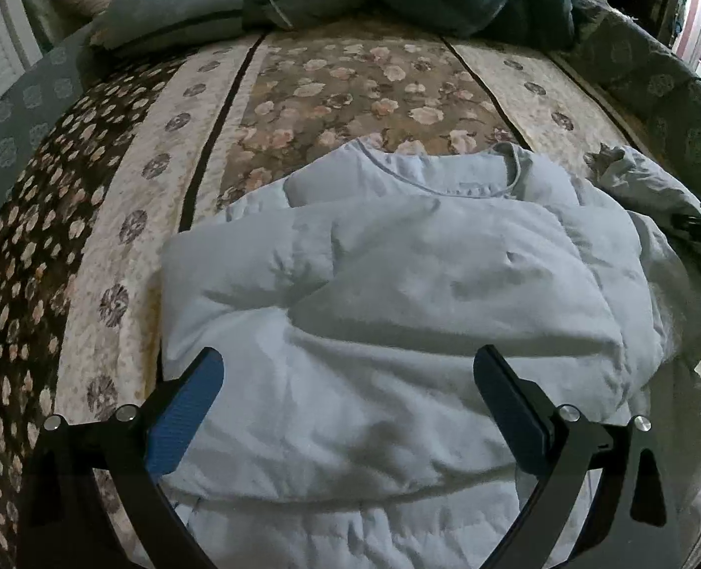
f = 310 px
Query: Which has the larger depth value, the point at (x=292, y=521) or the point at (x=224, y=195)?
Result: the point at (x=224, y=195)
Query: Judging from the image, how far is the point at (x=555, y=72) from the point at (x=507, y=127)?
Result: 377mm
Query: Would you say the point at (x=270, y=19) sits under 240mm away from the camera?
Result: no
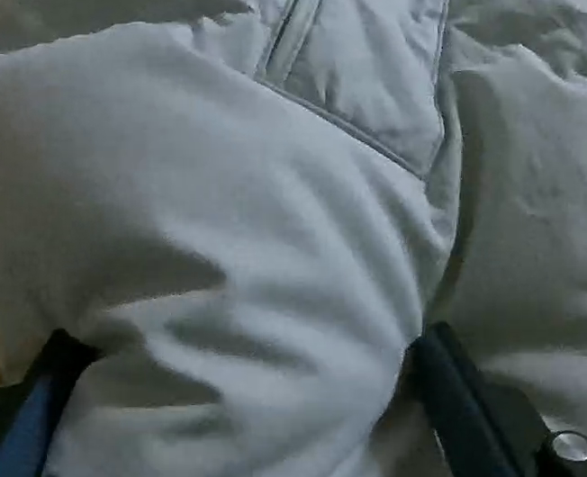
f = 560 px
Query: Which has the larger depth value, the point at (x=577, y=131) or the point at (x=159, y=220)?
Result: the point at (x=577, y=131)
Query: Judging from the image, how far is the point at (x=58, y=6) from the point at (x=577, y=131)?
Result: 126mm
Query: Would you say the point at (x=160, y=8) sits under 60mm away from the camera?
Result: no
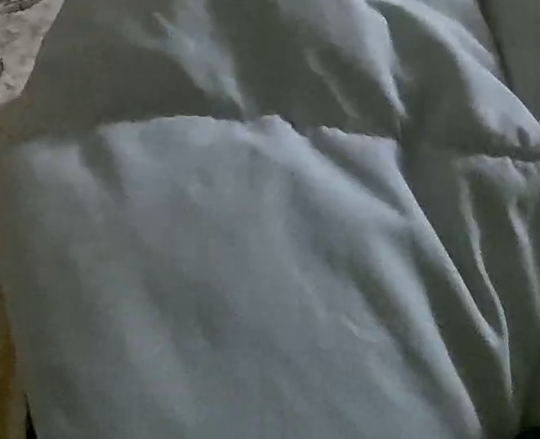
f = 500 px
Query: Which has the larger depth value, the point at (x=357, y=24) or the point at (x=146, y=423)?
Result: the point at (x=357, y=24)
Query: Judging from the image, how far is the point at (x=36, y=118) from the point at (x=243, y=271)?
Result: 60mm
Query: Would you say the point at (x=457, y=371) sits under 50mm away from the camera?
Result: no
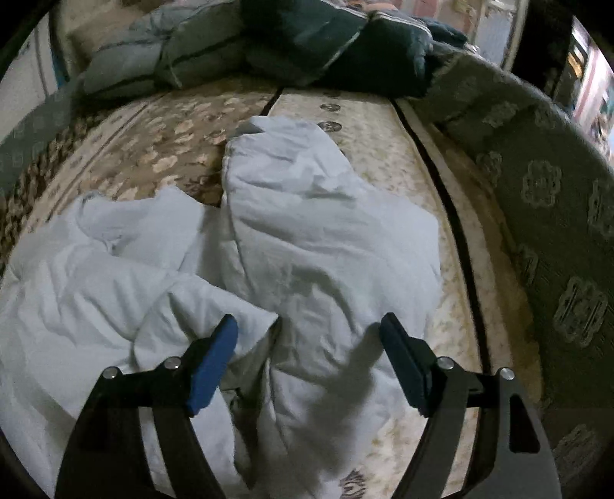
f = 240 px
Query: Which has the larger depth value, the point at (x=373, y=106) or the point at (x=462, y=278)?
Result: the point at (x=373, y=106)
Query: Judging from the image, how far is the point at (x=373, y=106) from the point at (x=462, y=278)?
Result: 450mm
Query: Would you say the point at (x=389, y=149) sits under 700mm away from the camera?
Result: yes
